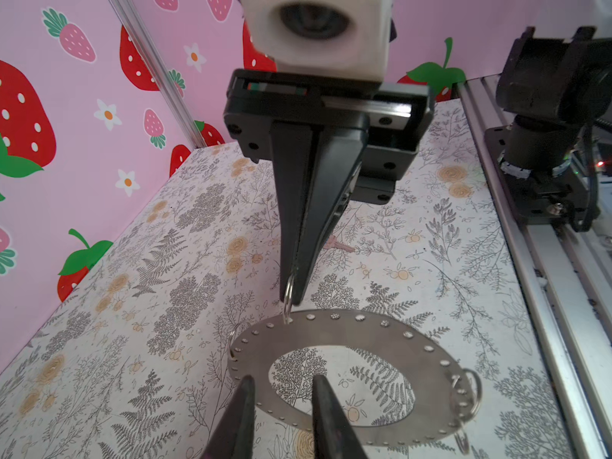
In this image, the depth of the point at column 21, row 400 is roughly 0.325 m.
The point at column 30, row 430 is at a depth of 0.291 m.
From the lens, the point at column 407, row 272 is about 0.320 m away.
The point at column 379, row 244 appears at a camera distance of 0.358 m.
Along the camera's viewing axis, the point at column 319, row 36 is 0.078 m out.
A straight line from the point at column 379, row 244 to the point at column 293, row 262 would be 0.259 m long.
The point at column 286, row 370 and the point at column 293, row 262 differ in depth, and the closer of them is the point at column 293, row 262.
